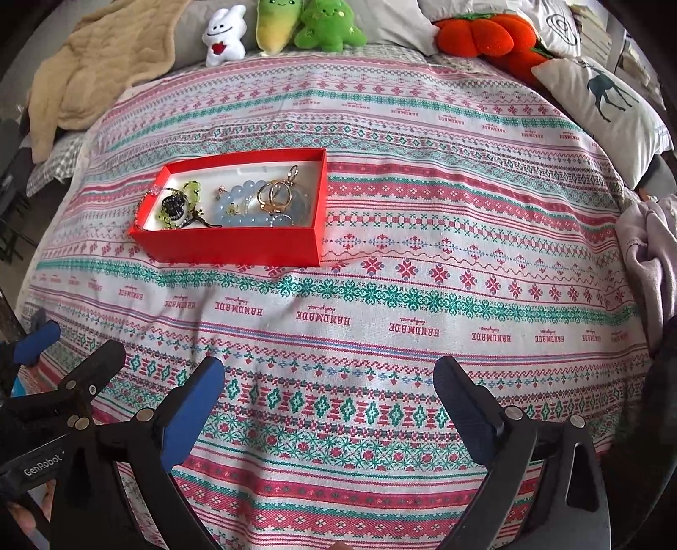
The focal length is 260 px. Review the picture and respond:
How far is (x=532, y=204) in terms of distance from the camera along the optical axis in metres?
0.250

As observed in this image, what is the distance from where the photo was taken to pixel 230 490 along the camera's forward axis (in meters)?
0.145

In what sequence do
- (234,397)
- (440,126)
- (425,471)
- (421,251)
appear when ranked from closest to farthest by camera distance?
(425,471) < (234,397) < (421,251) < (440,126)

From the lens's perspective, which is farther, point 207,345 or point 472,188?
point 472,188

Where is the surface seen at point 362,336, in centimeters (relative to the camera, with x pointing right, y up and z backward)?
(2.5, -4.0, -20.3)

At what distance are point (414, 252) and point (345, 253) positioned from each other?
64 mm

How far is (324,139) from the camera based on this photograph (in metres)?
0.288

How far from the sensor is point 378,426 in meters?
0.170

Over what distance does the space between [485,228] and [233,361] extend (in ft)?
0.921

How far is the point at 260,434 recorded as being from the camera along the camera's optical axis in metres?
0.166

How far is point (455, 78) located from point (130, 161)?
23.83 inches

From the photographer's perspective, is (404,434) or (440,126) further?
(440,126)

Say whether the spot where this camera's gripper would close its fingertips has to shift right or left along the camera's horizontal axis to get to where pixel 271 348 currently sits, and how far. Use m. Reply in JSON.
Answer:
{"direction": "left", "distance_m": 0.051}

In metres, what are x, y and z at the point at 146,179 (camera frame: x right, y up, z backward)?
(-0.274, 0.158, -0.291)

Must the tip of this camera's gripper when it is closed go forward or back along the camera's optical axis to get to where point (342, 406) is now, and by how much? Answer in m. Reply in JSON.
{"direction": "forward", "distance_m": 0.045}

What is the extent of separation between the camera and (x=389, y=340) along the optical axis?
20.2 cm

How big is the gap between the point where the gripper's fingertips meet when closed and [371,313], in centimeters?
8.6

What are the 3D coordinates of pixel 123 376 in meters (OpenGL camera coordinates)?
(-0.207, -0.090, -0.186)

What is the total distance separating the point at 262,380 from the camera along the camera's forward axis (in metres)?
0.193

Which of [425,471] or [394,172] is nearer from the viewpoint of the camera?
[425,471]

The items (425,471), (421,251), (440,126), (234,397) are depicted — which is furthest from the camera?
(440,126)

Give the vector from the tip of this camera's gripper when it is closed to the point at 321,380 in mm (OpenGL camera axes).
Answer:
(-9, -36, -61)

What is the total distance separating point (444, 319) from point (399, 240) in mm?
86

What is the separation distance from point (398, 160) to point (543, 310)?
0.232 metres

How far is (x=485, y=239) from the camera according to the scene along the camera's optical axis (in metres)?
0.235

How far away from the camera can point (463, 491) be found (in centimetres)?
13.7

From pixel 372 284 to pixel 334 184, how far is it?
0.130m
